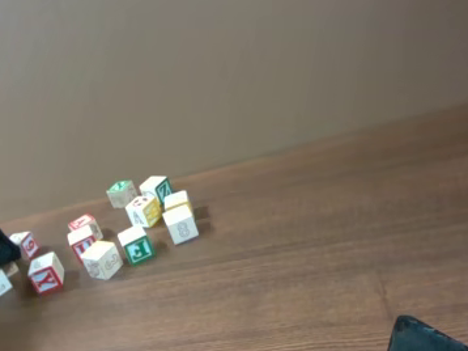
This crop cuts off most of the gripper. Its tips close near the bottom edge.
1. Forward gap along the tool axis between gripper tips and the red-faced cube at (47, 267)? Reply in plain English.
32.1 centimetres from the fingertips.
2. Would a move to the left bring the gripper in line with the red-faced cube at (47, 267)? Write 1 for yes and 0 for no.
1
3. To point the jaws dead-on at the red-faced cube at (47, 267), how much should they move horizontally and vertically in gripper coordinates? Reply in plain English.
The gripper should go 15.6 centimetres left and 21.7 centimetres down.
